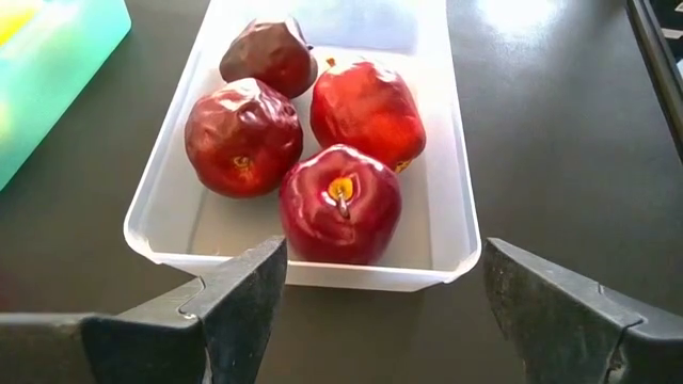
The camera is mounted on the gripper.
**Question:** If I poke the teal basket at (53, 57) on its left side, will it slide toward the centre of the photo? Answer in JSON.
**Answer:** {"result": "yes"}

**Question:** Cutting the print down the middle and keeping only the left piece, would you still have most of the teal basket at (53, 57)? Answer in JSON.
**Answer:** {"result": "yes"}

